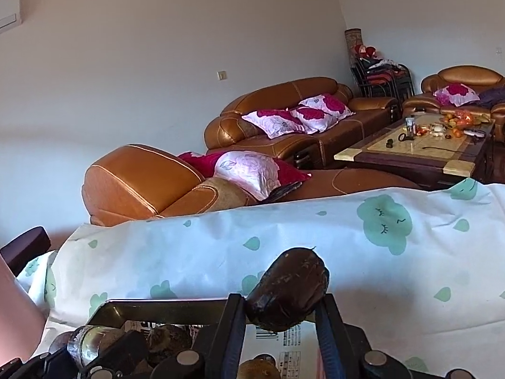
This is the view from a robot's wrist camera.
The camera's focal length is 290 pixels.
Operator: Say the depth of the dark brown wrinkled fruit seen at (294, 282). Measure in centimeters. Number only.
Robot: 10.9
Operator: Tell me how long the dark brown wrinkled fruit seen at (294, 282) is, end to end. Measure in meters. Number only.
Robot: 0.037
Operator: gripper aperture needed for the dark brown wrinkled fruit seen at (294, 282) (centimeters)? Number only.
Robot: 2.5
